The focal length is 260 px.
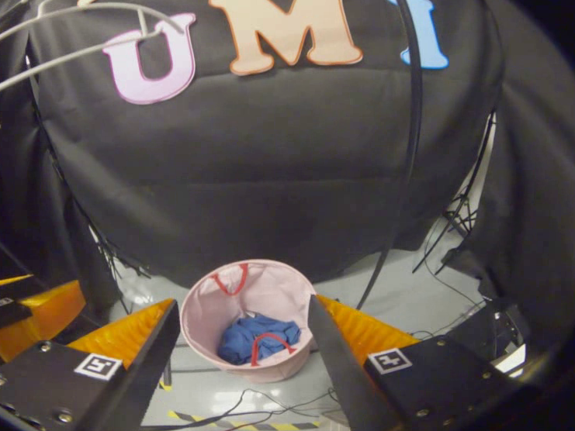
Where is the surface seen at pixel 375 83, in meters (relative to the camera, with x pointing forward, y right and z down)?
(0.545, 0.255, -0.388)

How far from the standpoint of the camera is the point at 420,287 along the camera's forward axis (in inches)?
44.53

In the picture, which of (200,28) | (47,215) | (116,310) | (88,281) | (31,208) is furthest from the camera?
(116,310)

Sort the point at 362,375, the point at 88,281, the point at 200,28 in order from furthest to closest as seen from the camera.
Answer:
1. the point at 88,281
2. the point at 200,28
3. the point at 362,375

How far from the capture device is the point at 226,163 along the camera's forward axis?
66.6 centimetres

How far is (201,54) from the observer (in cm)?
48.2

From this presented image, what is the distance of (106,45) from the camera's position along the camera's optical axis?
40.1 cm

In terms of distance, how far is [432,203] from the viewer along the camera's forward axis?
0.94m

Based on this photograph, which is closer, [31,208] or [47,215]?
[31,208]

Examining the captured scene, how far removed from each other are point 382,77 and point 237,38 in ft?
1.28

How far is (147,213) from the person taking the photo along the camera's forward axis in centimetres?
75.1

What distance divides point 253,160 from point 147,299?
1.03 meters

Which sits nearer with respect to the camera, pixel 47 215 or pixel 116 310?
pixel 47 215

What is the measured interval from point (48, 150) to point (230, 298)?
0.89 meters

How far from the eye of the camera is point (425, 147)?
66.7cm

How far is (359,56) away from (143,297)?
149.7 cm

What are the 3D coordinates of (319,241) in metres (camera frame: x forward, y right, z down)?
(0.906, 0.119, 0.108)

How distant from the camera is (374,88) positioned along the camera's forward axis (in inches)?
21.86

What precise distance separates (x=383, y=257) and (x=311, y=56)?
597mm

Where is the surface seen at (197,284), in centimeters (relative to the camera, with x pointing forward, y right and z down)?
(67.9, -26.0, 24.0)

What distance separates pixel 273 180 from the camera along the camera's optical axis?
2.317 feet

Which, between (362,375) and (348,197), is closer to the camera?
(362,375)

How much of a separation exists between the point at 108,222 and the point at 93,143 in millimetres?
373
